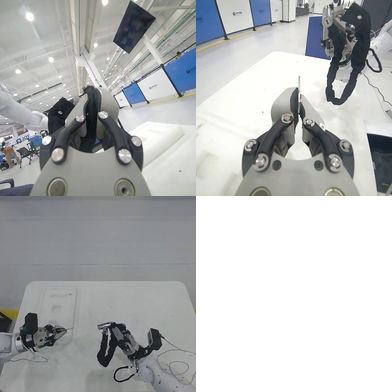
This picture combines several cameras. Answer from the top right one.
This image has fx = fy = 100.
Q: How far does the stiff metal cylinder at (327, 15) lie from the point of view of this shot, in meters?
A: 0.16 meters
Q: What's the distance from my viewpoint to point (229, 23), in meters?
A: 2.73 meters
Q: Report the depth value at point (201, 63). I need it in meters.
A: 1.80 meters
Q: Estimate depth: point (284, 26). I need it in meters.
A: 4.49 meters
Q: Please report the distance between the lens and point (251, 0). I need it in meters.
A: 3.11 meters
Q: Report the depth value at point (254, 22). I need it in meters.
A: 3.56 meters
Q: From where this photo was taken, how far away is point (202, 37), in meters?
A: 2.23 meters
Q: How far is point (329, 7) from where the picture was taken, in meters?
A: 0.17 meters
